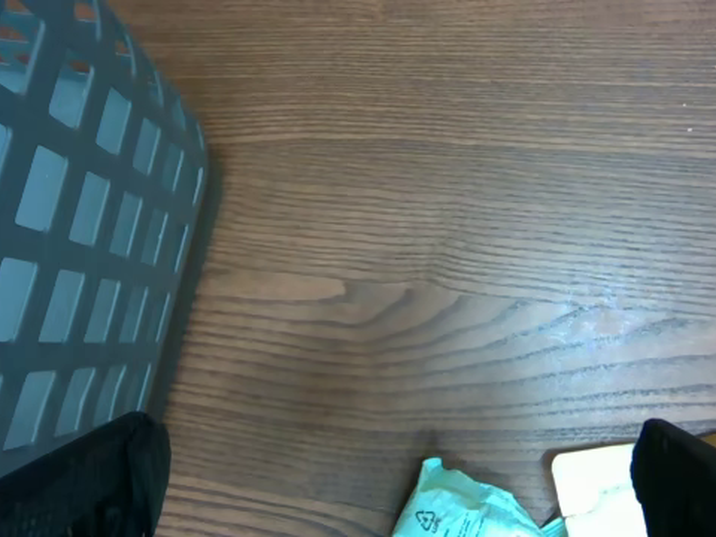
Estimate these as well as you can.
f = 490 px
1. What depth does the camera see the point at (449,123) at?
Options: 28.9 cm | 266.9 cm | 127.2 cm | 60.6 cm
28.9 cm
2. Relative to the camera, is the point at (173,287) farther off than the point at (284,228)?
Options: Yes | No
No
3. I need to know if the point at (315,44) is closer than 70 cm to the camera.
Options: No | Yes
Yes
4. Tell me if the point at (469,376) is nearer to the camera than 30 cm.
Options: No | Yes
Yes
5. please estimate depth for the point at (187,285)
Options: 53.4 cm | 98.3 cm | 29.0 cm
29.0 cm
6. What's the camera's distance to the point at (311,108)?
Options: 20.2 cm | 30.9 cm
30.9 cm
